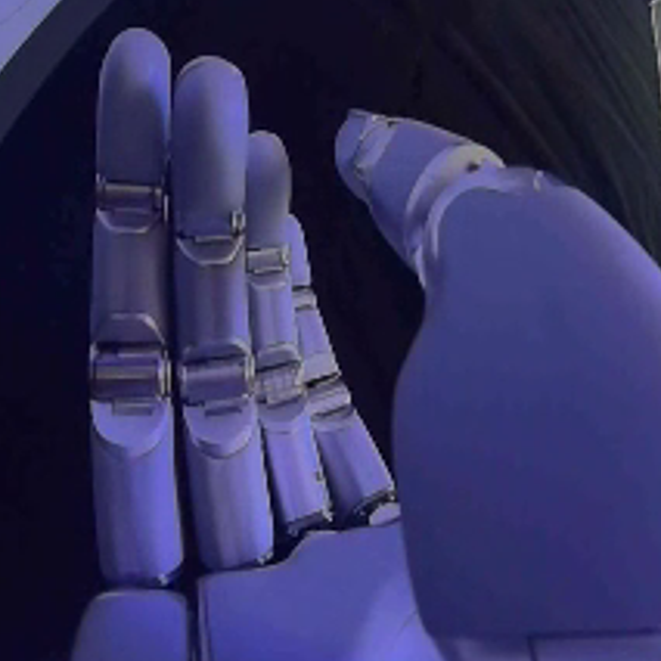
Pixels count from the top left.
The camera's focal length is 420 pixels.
How far does the camera sit from the spot at (647, 54)? A rough figure will do.
about 1.7 m
How much further from the camera does the spot at (659, 23) appear to be than the spot at (519, 4)? A rough figure will do.
about 0.7 m
Which is further into the scene, the spot at (488, 51) or the spot at (569, 32)?
the spot at (569, 32)
the spot at (566, 141) further from lens than the spot at (631, 107)
Yes or no?
no
